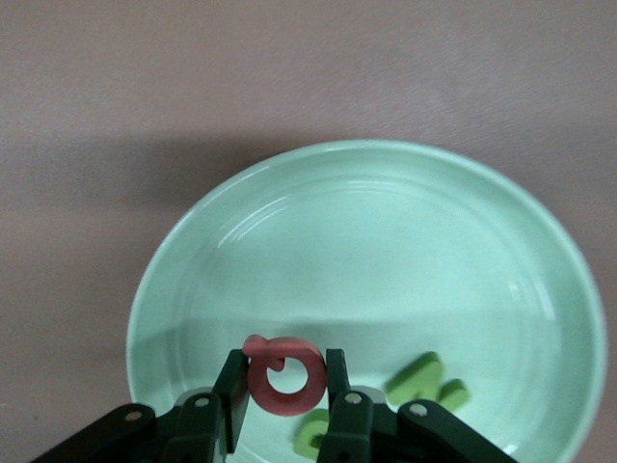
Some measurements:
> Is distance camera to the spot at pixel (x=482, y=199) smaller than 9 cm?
no
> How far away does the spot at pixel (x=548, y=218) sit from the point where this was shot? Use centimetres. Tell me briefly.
That's 13.9 cm.
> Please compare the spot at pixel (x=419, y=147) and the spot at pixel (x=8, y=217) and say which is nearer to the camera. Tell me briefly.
The spot at pixel (x=419, y=147), I think.
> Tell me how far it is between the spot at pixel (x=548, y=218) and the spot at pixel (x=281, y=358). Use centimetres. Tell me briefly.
Roughly 11.6 cm.
